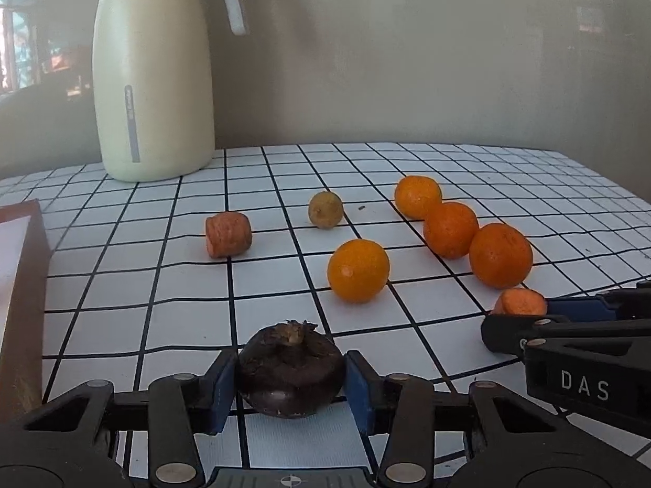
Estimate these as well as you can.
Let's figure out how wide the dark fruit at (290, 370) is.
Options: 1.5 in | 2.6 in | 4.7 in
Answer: 1.5 in
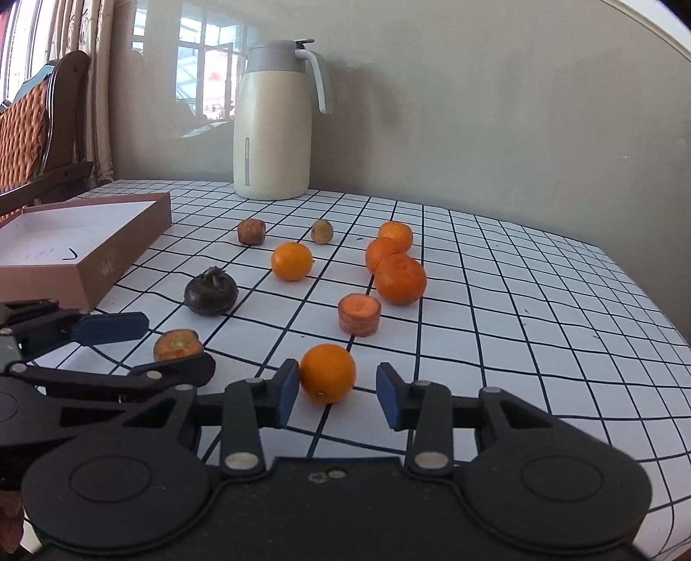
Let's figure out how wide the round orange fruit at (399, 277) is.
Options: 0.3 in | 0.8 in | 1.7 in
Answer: 1.7 in
